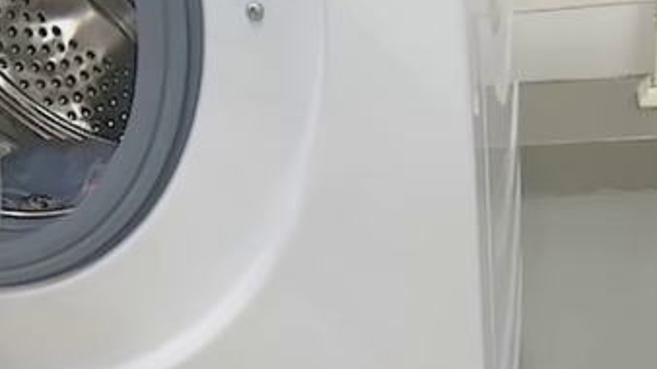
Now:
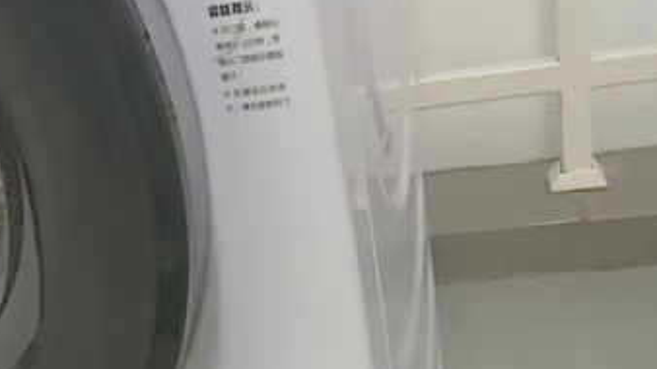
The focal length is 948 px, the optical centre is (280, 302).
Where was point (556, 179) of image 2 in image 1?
[646, 94]
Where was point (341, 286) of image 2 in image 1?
[454, 163]
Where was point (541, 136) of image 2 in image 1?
[633, 50]
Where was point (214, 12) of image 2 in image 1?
out of view
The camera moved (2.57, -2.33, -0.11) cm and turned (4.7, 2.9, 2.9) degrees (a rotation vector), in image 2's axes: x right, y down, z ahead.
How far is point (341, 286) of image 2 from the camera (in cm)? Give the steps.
In image 1: (454, 163)
Lens distortion: small
With the camera's turn undone = (454, 163) rotated by (-4.7, -2.9, -2.9) degrees = (398, 235)
Disparity in x = 398 - 341 = 57 px
Pixels from centre = 398 - 280 = 118 px
Depth = (focal length · move right - pixels from centre · move ahead) / disparity = (948 · 2.57 - 118 · (-0.11)) / 57 = (2436.36 - (-12.98)) / 57 = 2449.34 / 57 = 43.0 cm
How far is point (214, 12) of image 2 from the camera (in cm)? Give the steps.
In image 1: out of view, so can't triangulate
Depth by eye ≈ 38.1 cm
